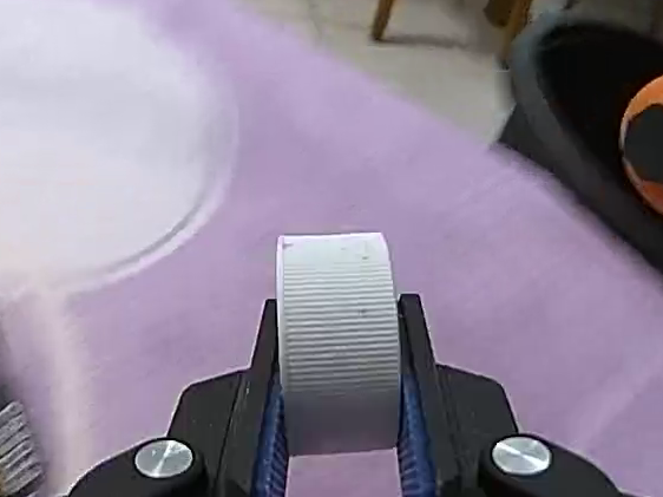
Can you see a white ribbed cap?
Yes

